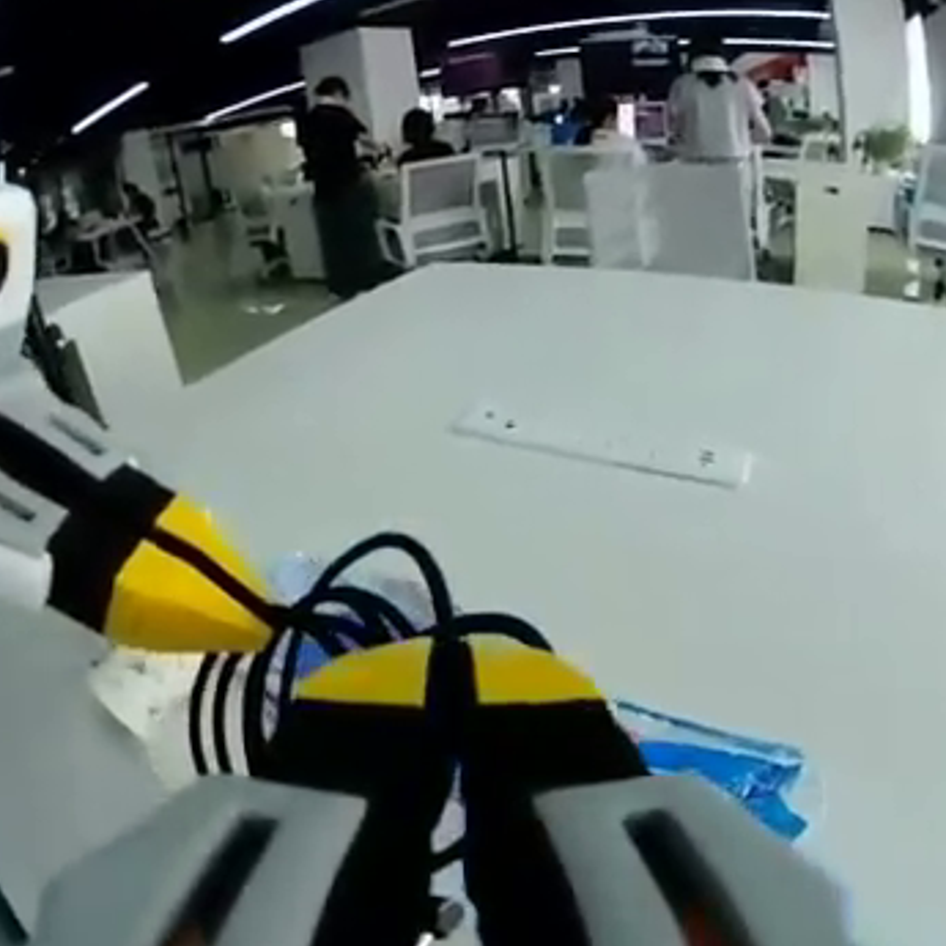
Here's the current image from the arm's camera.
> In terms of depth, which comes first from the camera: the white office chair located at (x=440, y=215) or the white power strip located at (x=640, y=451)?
the white power strip
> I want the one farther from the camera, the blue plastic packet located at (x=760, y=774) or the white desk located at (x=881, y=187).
the white desk
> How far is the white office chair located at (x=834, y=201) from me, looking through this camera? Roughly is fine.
about 2.27 m
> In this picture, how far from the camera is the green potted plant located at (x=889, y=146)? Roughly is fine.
about 2.29 m
